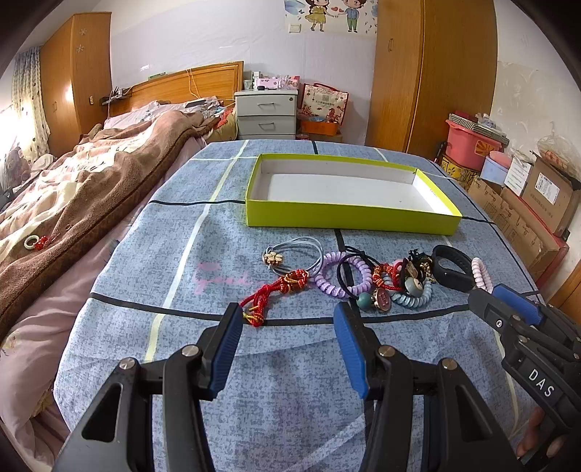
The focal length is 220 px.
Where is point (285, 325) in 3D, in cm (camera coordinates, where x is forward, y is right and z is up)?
(15.6, -0.1, -5.5)

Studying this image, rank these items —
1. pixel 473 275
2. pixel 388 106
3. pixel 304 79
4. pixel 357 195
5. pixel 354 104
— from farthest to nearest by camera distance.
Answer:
pixel 354 104, pixel 304 79, pixel 388 106, pixel 357 195, pixel 473 275

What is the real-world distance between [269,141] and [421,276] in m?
0.43

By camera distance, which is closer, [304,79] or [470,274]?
[470,274]

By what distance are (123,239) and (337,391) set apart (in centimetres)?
27.2

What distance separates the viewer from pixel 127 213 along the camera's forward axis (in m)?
0.46

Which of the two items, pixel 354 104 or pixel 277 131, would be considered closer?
pixel 277 131

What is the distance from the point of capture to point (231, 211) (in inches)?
10.13

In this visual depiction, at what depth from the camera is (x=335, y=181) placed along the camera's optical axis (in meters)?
0.33

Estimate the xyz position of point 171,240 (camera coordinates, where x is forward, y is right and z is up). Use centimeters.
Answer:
(22.1, -12.6, 1.1)

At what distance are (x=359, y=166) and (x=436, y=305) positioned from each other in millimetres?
252

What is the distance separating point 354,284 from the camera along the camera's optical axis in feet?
0.61

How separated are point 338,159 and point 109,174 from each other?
68.7 cm

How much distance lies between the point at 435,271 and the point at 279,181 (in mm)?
242

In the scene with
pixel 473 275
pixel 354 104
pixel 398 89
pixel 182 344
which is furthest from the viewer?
pixel 354 104

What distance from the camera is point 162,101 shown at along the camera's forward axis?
1371 millimetres

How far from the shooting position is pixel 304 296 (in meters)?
0.18

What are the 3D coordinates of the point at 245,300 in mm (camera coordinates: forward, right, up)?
(169, -32, -39)

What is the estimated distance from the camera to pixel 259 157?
31.4 centimetres

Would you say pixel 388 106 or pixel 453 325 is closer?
pixel 453 325

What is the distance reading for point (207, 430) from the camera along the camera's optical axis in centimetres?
9.8

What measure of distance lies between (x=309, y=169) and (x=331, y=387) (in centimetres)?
30.7

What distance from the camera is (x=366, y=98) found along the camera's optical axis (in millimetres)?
1446
